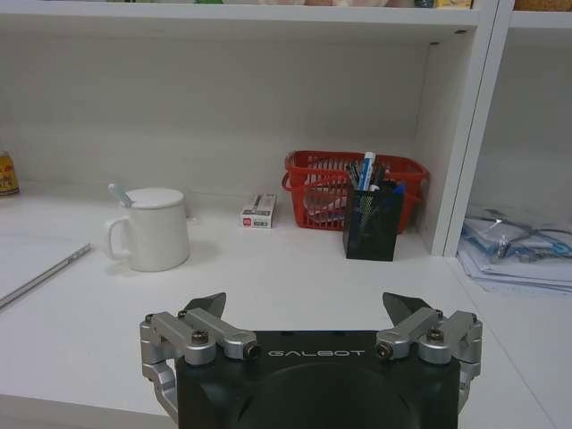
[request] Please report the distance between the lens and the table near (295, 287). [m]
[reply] 0.461
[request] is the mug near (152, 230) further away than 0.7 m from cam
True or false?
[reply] false
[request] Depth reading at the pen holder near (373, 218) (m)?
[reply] 0.519
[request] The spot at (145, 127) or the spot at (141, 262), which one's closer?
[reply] spot at (141, 262)
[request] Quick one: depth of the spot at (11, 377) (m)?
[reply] 0.305
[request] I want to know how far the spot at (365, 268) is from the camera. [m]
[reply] 0.515
